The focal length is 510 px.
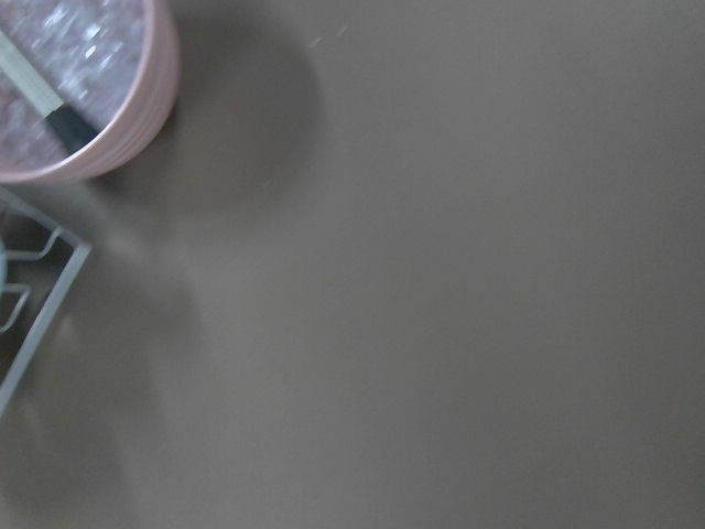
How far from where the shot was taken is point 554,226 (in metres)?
0.35

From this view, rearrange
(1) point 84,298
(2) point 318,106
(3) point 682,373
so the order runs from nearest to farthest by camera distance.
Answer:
(3) point 682,373
(2) point 318,106
(1) point 84,298

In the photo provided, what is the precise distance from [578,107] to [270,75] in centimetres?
23.2

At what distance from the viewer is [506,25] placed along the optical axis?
0.37m

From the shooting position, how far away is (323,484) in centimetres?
37.4

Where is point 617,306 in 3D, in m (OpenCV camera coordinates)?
(0.177, 0.026, 0.343)

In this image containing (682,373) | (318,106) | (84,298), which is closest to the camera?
(682,373)

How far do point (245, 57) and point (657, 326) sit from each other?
1.187 feet

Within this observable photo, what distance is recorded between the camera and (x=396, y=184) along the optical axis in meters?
0.38

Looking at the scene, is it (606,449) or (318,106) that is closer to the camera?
(606,449)

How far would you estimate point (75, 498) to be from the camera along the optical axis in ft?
1.36

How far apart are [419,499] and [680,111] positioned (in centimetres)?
32.1

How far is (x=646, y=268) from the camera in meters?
0.34

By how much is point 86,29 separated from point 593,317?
0.45m

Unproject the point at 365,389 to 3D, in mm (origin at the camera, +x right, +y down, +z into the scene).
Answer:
(9, 89, 373)

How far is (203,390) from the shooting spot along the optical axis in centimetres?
39.8

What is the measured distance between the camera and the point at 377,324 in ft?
1.23

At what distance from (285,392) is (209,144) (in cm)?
20.5

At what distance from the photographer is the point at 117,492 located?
406 mm

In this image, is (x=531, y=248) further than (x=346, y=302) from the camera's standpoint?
No

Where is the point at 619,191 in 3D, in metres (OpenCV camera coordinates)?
(0.181, -0.052, 0.349)

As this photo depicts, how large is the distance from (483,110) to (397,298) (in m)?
0.15

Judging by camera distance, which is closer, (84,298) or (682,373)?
(682,373)
